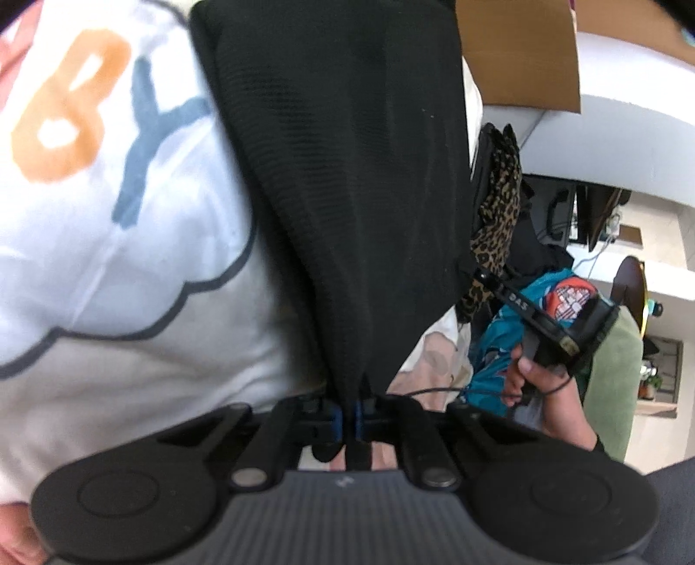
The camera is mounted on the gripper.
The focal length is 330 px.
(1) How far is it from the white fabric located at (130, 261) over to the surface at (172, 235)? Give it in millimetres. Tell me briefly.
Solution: I'd say 15 mm.
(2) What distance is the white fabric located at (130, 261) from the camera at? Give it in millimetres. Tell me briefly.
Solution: It's roughly 74 mm from the lens.
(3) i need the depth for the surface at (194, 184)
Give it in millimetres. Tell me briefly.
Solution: 87 mm.
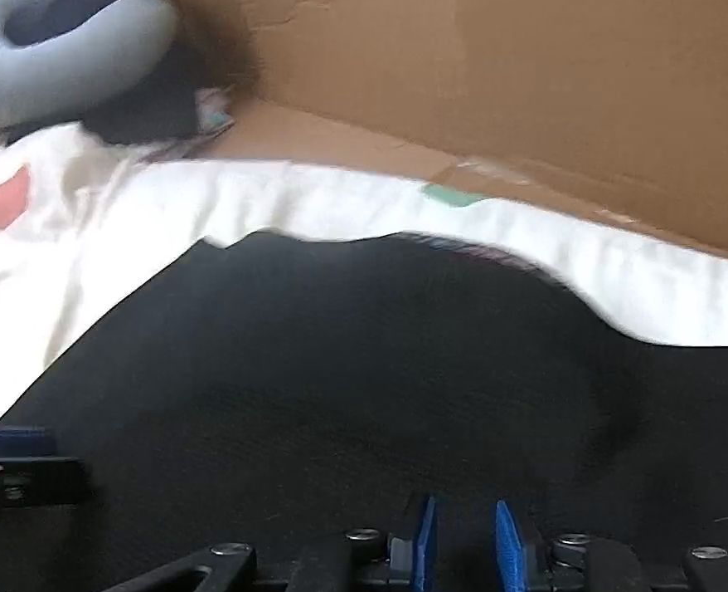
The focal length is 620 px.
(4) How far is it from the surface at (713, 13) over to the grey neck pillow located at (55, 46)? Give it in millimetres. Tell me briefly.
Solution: I'd say 566 mm.
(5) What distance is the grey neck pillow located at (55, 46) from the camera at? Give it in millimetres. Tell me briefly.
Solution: It's roughly 529 mm from the lens.
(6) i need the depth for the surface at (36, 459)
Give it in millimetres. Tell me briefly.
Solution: 205 mm.
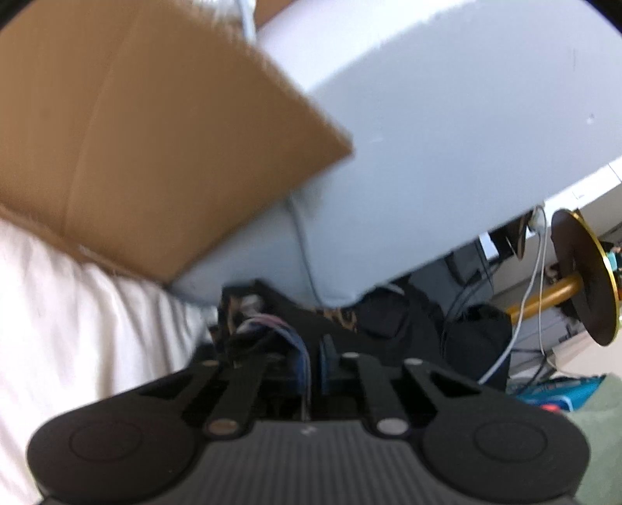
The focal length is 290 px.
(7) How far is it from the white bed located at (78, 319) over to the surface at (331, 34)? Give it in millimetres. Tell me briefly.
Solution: I'd say 266 mm.
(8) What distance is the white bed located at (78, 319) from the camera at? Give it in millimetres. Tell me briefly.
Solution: It's roughly 152 mm from the lens.
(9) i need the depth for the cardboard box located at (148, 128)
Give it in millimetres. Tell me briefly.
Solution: 113 mm.
